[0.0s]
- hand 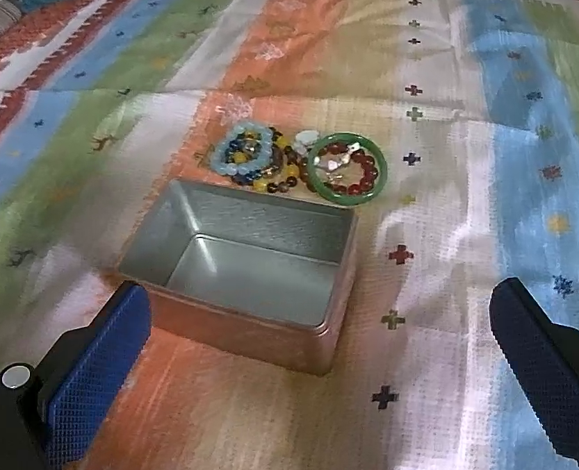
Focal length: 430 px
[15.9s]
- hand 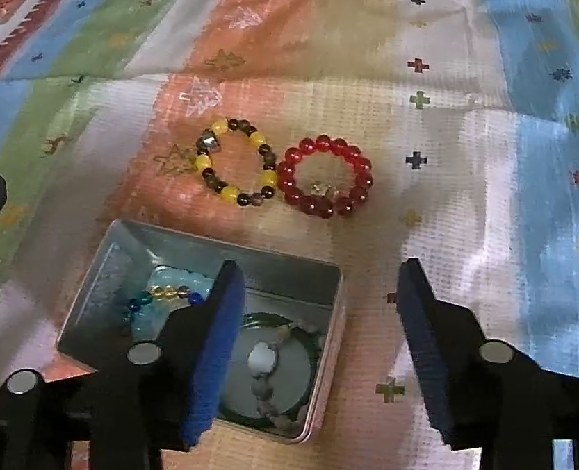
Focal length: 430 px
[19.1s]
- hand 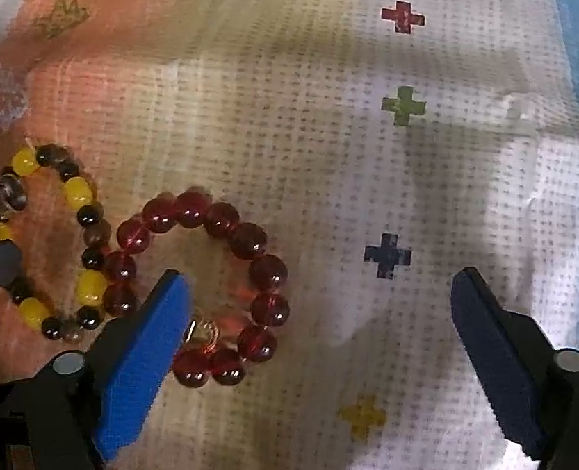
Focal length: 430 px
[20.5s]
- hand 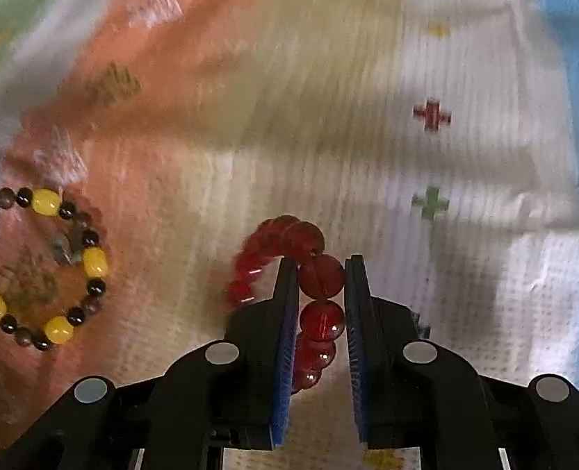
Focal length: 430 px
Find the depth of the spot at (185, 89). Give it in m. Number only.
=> 0.225
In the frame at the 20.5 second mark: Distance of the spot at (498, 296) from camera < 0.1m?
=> no
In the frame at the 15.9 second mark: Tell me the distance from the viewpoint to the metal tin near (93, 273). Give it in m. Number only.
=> 0.230
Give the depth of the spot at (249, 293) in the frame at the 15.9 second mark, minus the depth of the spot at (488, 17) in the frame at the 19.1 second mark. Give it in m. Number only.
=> 0.107
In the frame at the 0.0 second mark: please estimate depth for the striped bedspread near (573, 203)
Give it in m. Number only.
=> 0.331
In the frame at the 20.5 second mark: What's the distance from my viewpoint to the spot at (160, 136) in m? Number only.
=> 0.204
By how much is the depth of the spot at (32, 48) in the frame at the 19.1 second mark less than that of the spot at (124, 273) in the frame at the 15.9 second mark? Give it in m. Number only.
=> 0.072
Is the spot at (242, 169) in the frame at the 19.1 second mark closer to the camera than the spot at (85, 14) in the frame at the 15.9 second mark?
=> yes
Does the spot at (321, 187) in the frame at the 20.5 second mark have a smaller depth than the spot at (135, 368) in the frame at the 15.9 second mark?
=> no
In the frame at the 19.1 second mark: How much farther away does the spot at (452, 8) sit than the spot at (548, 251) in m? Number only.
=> 0.033
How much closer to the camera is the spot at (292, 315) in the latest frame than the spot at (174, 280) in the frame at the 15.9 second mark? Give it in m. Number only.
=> 0.182
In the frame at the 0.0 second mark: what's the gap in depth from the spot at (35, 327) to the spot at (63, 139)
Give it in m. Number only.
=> 0.153
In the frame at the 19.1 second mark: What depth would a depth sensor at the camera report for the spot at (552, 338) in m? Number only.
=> 0.131
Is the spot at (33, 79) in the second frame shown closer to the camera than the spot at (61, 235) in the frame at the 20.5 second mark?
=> no
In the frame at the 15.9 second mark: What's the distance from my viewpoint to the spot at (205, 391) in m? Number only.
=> 0.087
